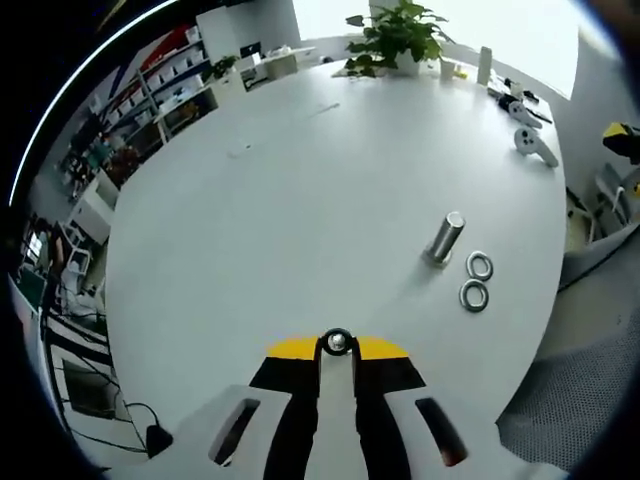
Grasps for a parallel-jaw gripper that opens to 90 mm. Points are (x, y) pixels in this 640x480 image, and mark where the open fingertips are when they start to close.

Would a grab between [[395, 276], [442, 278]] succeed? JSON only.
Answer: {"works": false, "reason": "misses"}

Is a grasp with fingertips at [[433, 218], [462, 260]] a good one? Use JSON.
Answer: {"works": true}

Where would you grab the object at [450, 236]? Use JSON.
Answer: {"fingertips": [[421, 242], [468, 237]]}

